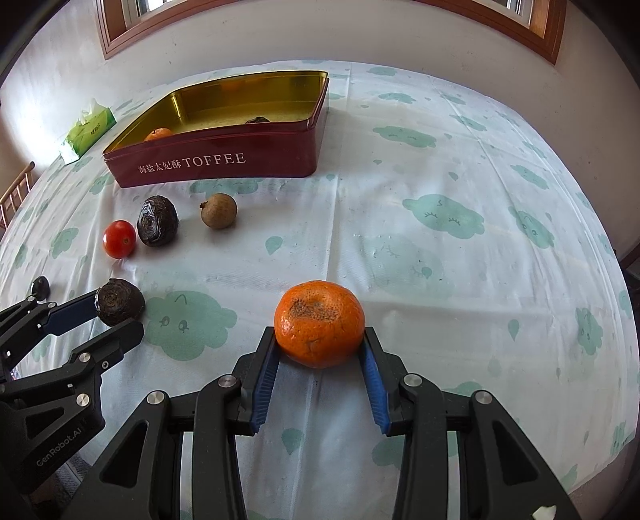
need width of the orange at column 319, row 320
In cm, please.
Answer:
roughly 3.9 centimetres
Say which is nearer to the lens: the orange at column 319, row 320 or the small brown fruit at column 219, row 213.
Answer:
the orange
